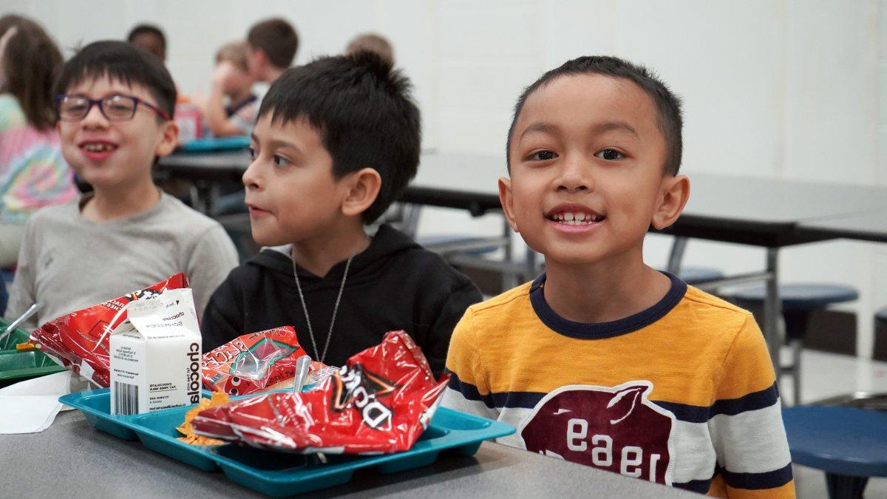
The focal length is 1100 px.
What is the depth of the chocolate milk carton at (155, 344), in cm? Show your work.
Opposite edges: (155, 295), (155, 410)
Actual span: about 11.8 cm
Span in pixels = 410 - 295 = 115 px
Depth = focal length * actual span / span in pixels = 1100 * 11.8 / 115 = 112.9 cm
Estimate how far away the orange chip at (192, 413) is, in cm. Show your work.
Opposite edges: (212, 392), (212, 446)
Actual span: about 5.1 cm
Span in pixels = 446 - 392 = 54 px
Depth = focal length * actual span / span in pixels = 1100 * 5.1 / 54 = 103.9 cm
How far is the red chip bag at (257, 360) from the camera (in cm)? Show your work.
Opposite edges: (205, 388), (325, 364)
Actual span: about 13.9 cm
Span in pixels = sqrt((325 - 205)^2 + (388 - 364)^2) = 122 px
Depth = focal length * actual span / span in pixels = 1100 * 13.9 / 122 = 125.3 cm
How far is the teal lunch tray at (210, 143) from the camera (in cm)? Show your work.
Opposite edges: (179, 146), (250, 143)
Actual span: about 33.5 cm
Span in pixels = sqrt((250 - 179)^2 + (146 - 143)^2) = 71 px
Depth = focal length * actual span / span in pixels = 1100 * 33.5 / 71 = 519.0 cm
